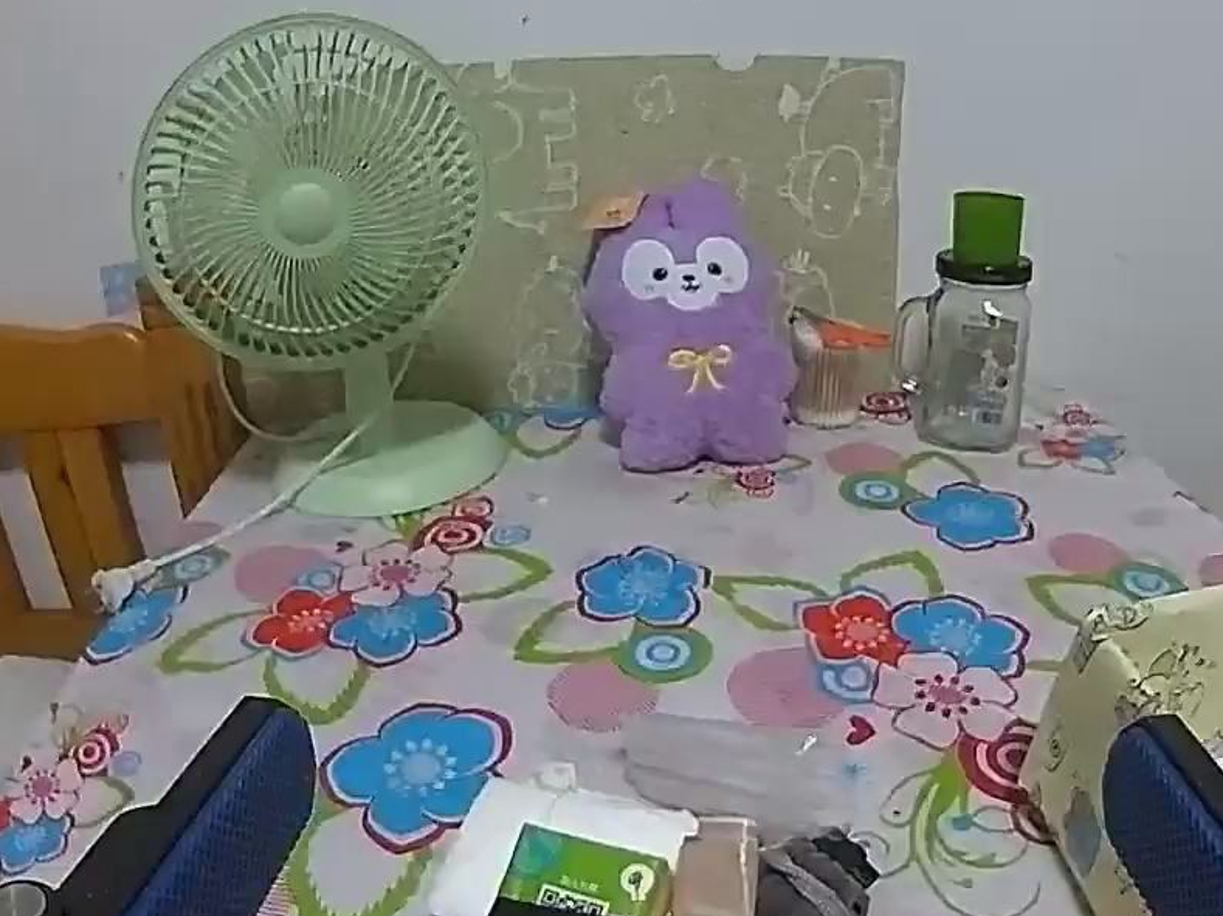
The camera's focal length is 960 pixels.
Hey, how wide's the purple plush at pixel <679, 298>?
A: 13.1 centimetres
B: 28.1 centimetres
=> A
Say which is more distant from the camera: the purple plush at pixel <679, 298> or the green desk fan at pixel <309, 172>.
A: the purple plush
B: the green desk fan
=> A
